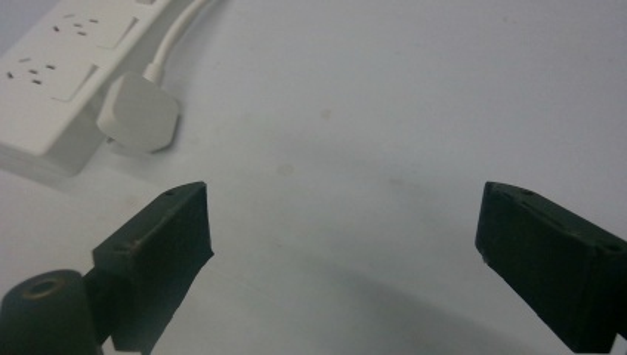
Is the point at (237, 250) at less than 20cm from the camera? Yes.
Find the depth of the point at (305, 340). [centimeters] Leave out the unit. 13.5
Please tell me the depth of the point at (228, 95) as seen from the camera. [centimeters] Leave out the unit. 20.5
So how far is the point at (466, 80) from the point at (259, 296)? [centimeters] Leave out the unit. 16.6
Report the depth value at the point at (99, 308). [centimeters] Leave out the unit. 6.0
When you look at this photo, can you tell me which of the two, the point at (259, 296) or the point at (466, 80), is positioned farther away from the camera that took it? point at (466, 80)
